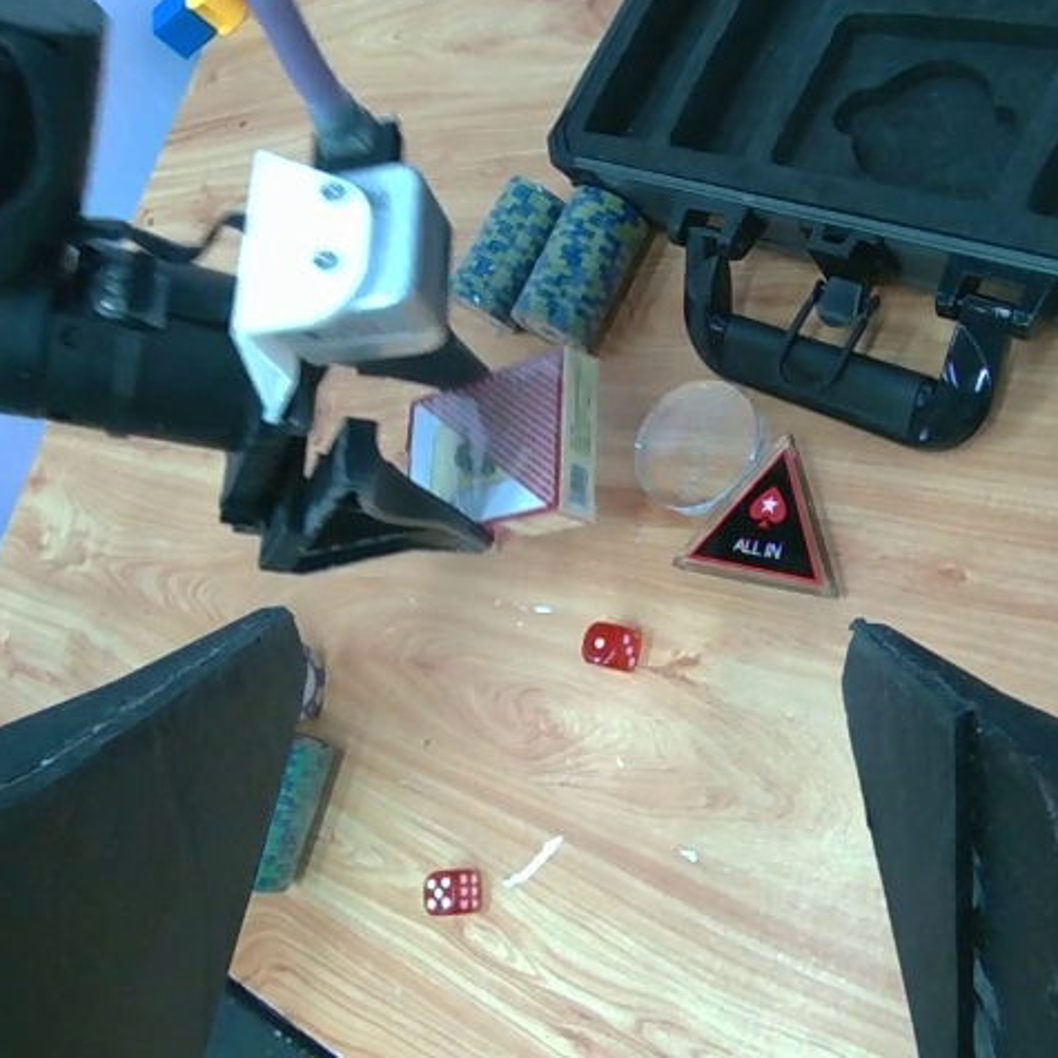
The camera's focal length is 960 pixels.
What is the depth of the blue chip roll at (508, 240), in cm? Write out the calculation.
True span ≈ 6.9 cm
Endpoints: (479, 312), (533, 180)
Span in pixels = sqrt((533 - 479)^2 + (312 - 180)^2) = 143 px
Distance from the camera = focal length * true span / span in pixels = 960 * 6.9 / 143 = 46.3 cm
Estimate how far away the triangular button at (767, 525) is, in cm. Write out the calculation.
True span ≈ 5.9 cm
Endpoints: (756, 581), (785, 437)
Span in pixels = sqrt((785 - 756)^2 + (581 - 437)^2) = 147 px
Distance from the camera = focal length * true span / span in pixels = 960 * 5.9 / 147 = 38.5 cm
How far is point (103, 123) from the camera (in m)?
0.762
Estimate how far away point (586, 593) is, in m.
0.416
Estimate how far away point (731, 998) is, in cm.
33.2
